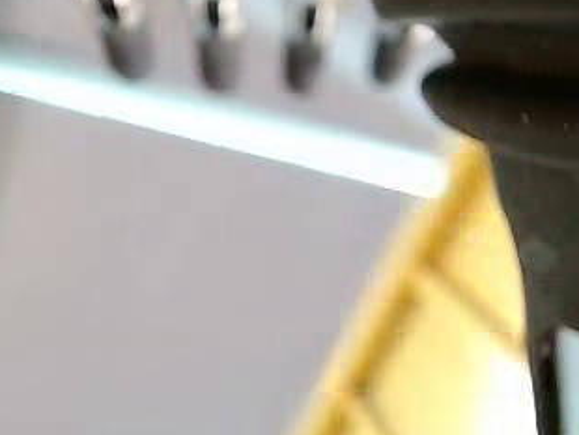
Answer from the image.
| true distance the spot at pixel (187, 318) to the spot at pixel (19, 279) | 287 millimetres |
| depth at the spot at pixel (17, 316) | 810 millimetres |
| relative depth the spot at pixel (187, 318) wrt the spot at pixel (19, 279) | 174 millimetres |
